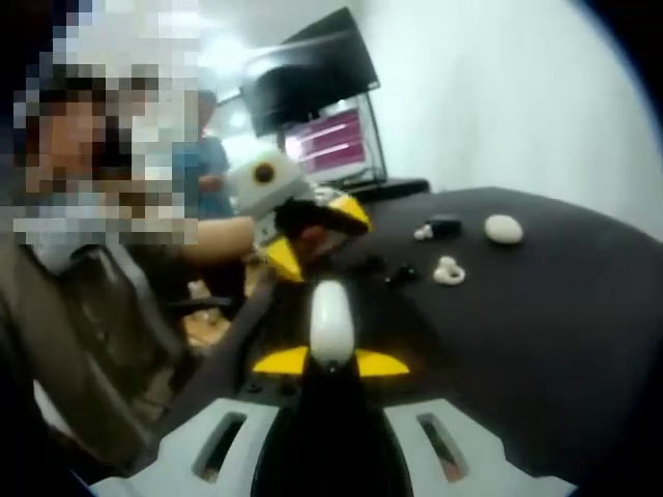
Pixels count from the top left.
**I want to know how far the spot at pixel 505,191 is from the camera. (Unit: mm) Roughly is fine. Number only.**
537

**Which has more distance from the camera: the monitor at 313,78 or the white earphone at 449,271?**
monitor

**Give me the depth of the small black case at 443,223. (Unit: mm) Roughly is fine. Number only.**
288

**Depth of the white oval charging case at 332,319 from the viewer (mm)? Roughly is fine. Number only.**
102

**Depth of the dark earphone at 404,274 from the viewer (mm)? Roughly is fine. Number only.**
200

